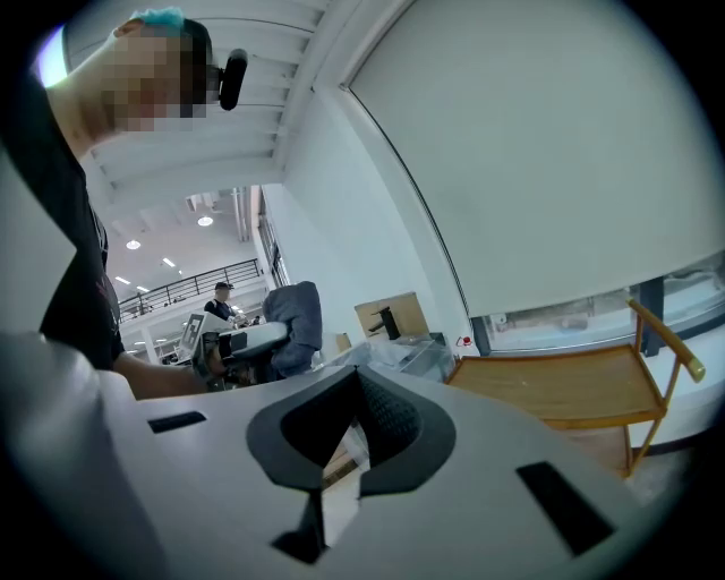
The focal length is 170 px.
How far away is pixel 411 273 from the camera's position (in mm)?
803

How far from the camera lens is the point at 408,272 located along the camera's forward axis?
0.81 metres

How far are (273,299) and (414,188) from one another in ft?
3.14

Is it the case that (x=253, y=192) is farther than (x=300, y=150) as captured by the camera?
Yes

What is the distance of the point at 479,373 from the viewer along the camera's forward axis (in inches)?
20.56

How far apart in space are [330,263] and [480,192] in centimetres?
118.1

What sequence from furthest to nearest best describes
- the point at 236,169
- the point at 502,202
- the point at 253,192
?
the point at 253,192
the point at 236,169
the point at 502,202

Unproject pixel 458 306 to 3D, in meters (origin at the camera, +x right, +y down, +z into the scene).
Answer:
(0.519, 0.118, 0.835)

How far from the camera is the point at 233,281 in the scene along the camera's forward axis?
5.60 meters

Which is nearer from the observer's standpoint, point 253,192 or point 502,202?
point 502,202

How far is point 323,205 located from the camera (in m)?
1.28

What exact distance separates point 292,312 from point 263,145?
2.35 metres

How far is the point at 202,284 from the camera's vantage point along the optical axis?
4.92 m

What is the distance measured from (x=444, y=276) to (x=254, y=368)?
0.86 metres

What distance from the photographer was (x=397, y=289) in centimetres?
91.4

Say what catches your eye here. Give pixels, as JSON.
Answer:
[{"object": "shelf", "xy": [565, 384]}]

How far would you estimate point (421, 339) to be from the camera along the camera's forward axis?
29.02 inches

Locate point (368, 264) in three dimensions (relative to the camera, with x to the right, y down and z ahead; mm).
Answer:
(49, -122, 1043)
